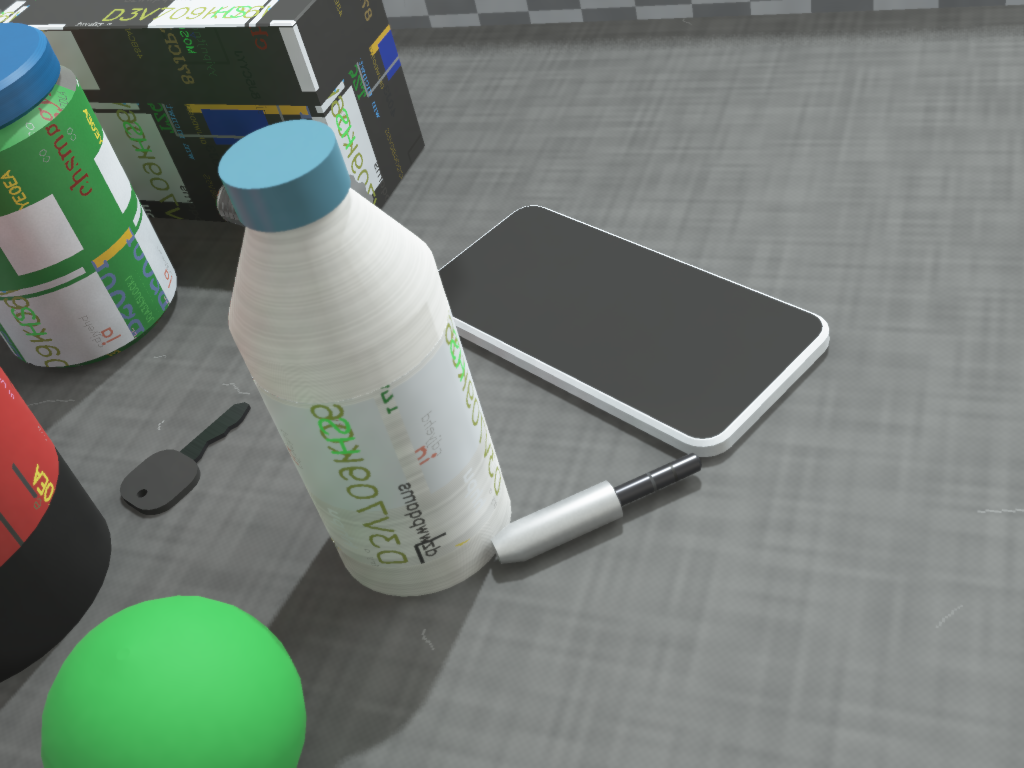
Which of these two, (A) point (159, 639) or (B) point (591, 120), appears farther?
(B) point (591, 120)

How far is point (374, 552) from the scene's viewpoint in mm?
351

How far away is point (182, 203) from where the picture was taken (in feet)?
1.792

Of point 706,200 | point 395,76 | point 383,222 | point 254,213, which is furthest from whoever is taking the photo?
point 395,76

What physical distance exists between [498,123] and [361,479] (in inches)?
11.02

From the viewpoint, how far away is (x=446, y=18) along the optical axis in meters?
0.790

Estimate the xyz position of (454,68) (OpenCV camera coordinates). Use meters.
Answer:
(-0.030, -0.165, 0.609)

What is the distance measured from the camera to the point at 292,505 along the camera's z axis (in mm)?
404

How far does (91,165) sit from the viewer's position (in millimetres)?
446

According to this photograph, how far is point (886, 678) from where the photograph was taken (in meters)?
0.312

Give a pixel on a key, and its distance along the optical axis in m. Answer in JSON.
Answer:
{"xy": [175, 468], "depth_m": 0.425}

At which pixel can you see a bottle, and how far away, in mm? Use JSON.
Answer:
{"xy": [360, 366], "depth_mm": 300}

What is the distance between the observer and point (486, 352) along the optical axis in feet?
1.446

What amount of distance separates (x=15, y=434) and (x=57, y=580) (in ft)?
0.168

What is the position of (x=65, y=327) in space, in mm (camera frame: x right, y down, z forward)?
(-178, -23, 466)

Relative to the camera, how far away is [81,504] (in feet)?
1.284

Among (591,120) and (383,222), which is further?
(591,120)

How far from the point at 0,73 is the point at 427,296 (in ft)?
0.695

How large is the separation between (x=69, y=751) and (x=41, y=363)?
241mm
